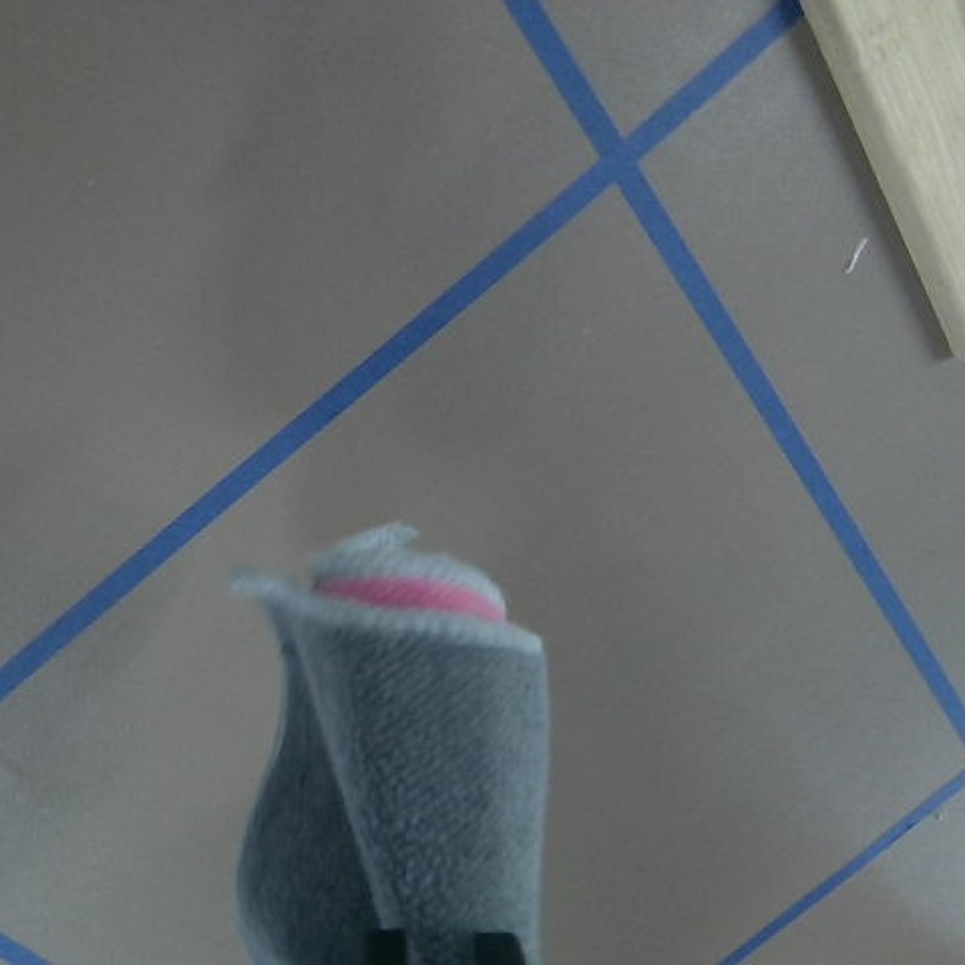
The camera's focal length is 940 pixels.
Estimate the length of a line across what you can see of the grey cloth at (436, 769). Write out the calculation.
Physical size ~ 5.6 cm
Edge pixels: (268, 769), (547, 769)
Apparent size = 547 - 268 = 279 px
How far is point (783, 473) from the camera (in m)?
0.40
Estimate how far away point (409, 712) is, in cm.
15.8
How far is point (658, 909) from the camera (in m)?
0.48
